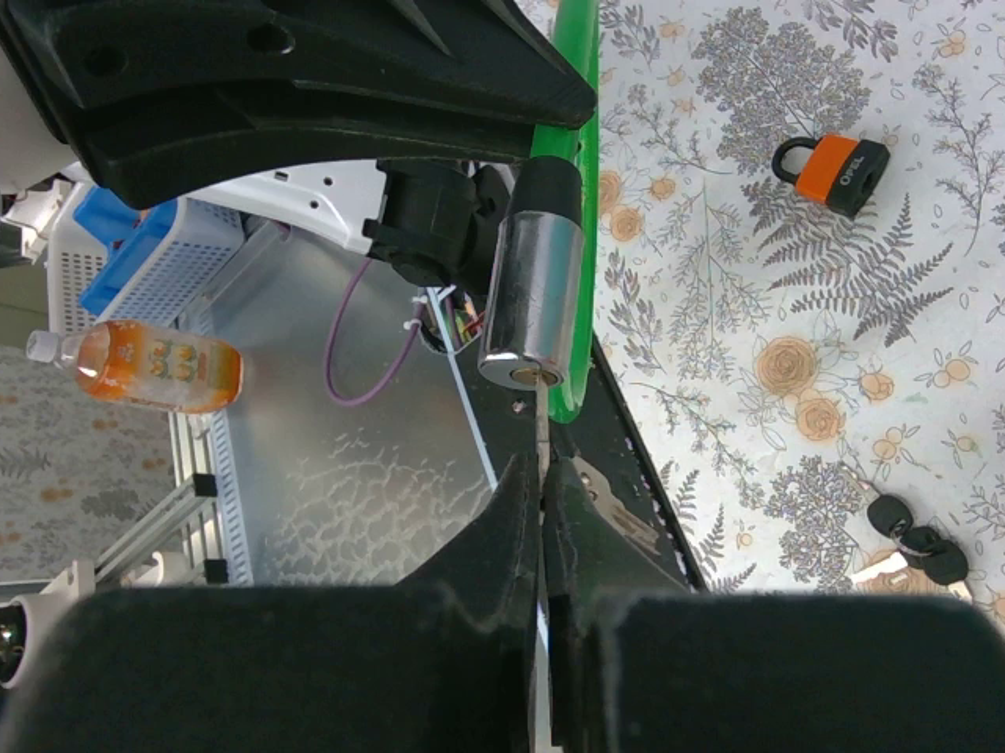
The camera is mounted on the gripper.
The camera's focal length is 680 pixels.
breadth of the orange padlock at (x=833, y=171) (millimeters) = 44
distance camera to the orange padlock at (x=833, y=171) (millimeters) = 430
